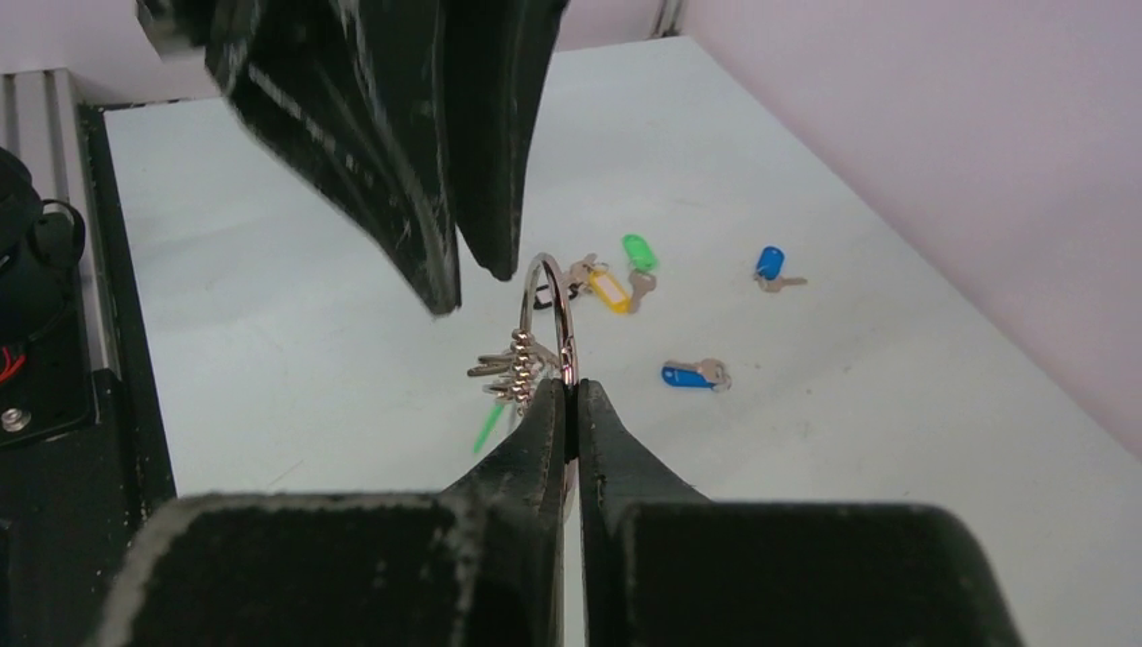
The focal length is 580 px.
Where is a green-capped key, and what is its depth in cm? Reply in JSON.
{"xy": [644, 262], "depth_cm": 53.7}
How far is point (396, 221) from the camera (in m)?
0.15
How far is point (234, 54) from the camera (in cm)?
12.7
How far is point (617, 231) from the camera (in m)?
0.56
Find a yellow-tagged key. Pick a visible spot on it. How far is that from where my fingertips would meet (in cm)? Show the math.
Where the fingertips would meet: at (573, 392), depth: about 14.9 cm
Yellow-tagged key: at (608, 289), depth: about 51.1 cm
Forward = object depth - fingertip depth = 51.1 - 14.9 = 36.2 cm
Right of the fingertips: about 2.9 cm
Down from the fingertips: about -4.9 cm
Total distance = sqrt(forward^2 + right^2 + down^2) = sqrt(36.2^2 + 2.9^2 + (-4.9)^2) = 36.6 cm
